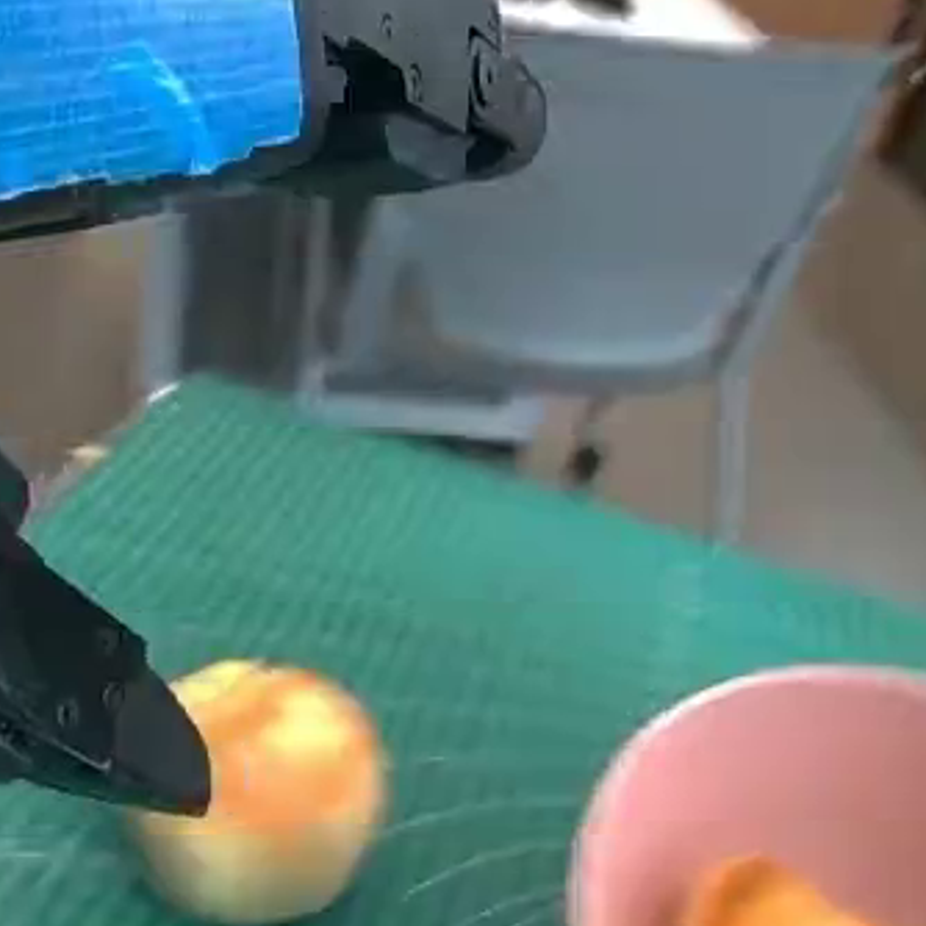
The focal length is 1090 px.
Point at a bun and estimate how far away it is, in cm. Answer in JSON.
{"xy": [259, 794], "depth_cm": 30.0}
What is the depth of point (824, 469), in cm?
173.5
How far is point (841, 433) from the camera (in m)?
1.830
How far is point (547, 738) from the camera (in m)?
0.383
